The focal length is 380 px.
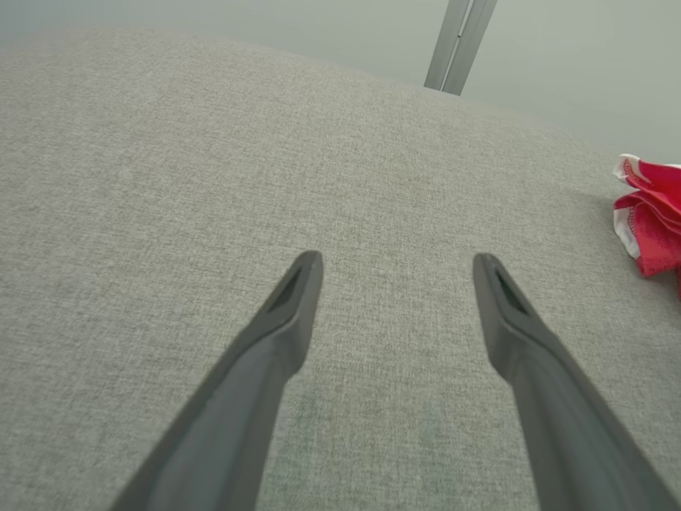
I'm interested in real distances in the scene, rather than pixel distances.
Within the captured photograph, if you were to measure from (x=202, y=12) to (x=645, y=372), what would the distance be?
779 millimetres

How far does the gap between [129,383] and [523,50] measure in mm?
732

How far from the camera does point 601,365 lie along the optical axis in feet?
0.56

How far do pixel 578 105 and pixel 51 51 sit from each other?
775 millimetres

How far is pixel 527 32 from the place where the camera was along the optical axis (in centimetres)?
58.9

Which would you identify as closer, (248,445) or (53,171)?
(248,445)

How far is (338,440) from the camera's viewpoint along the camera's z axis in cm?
14.1

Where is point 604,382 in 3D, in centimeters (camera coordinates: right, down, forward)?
(12.5, 6.1, 16.5)

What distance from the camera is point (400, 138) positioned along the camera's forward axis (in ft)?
0.91

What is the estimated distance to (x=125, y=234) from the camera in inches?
7.33

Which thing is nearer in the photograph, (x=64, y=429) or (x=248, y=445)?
(x=248, y=445)

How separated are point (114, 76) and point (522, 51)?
2.048 feet

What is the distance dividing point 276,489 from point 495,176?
234 millimetres

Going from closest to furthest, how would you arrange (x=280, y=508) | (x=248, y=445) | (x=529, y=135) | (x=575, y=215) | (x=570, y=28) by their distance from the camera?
(x=248, y=445), (x=280, y=508), (x=575, y=215), (x=529, y=135), (x=570, y=28)

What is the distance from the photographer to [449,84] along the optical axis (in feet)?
2.20

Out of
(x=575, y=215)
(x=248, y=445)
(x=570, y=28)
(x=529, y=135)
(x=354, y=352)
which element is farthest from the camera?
(x=570, y=28)

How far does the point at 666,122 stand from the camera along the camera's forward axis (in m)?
0.65

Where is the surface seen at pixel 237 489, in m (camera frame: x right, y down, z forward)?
(-0.017, 0.038, 0.064)

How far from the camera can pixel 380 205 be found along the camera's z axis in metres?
0.22

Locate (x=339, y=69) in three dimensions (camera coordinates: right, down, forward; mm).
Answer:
(-1, -185, 368)

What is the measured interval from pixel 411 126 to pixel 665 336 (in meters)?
0.22

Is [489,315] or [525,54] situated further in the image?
[525,54]

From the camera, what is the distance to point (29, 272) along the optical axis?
168 millimetres
